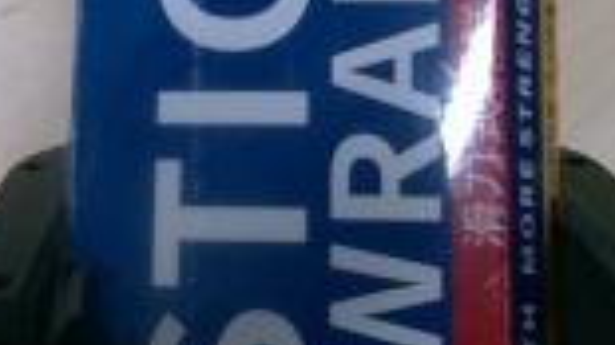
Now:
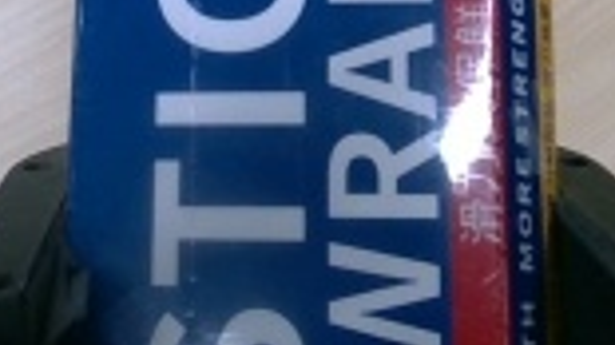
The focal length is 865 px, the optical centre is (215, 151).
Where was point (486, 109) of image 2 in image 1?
moved
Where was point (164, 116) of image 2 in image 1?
moved
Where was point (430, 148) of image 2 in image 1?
moved
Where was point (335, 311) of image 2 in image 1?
moved
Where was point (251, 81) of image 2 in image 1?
moved
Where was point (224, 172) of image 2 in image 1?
moved
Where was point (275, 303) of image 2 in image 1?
moved
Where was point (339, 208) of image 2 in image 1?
moved
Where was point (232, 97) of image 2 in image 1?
moved
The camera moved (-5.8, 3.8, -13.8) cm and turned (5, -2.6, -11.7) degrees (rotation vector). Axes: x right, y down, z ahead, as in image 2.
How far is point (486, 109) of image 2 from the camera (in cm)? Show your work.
In image 1: it moved, so can't triangulate
Depth ≈ 8.1 cm
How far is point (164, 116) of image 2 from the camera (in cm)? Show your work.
In image 1: it moved, so can't triangulate
Depth ≈ 8.3 cm
